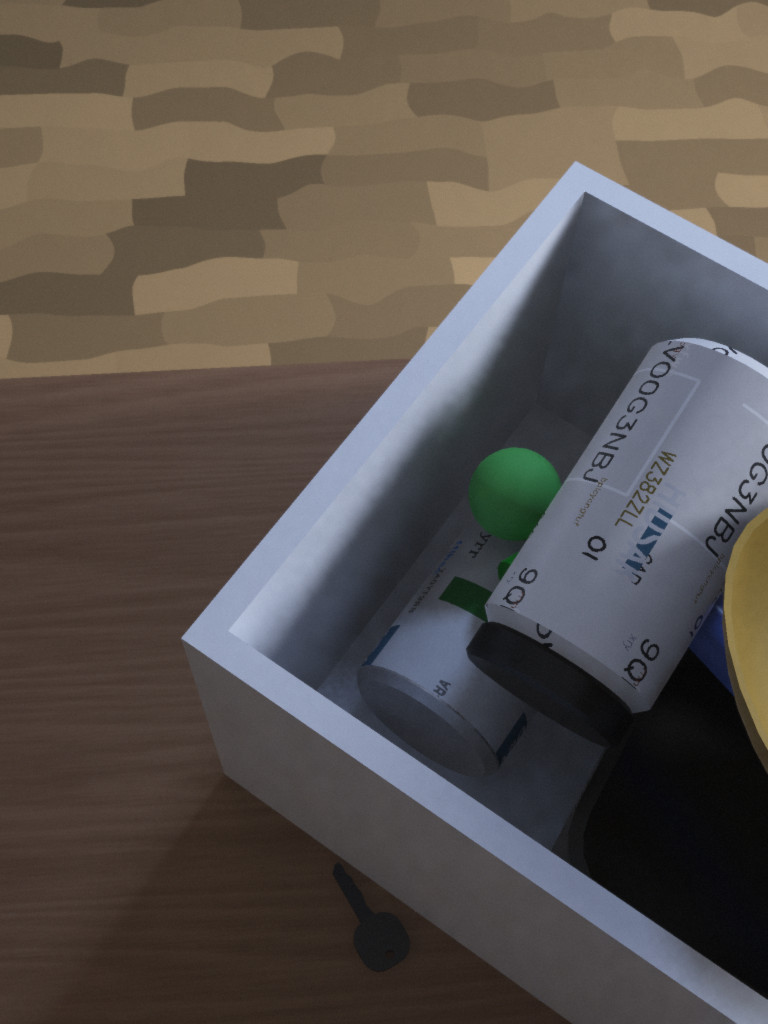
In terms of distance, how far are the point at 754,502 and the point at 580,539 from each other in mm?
68

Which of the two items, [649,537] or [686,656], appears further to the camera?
[686,656]

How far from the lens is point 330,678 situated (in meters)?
0.628

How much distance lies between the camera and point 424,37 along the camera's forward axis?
5.627 feet

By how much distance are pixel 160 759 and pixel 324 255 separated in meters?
1.031

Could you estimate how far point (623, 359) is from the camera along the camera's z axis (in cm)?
62.2

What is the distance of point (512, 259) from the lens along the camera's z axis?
0.533m

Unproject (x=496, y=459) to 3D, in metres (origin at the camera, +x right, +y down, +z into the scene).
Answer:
(0.047, -0.022, 0.561)

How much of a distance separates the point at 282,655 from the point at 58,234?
1.145m

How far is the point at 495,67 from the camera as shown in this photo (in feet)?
5.558

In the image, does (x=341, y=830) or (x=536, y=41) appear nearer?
(x=341, y=830)

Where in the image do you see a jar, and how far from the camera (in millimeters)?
(633,543), 482 millimeters

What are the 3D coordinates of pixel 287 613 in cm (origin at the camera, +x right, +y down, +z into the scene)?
(-3.7, 3.9, 51.2)

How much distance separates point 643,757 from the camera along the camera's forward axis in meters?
0.611

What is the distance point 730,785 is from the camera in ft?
1.989

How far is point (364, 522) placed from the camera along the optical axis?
53.6 centimetres

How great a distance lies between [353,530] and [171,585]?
15.6cm

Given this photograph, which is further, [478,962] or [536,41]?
[536,41]
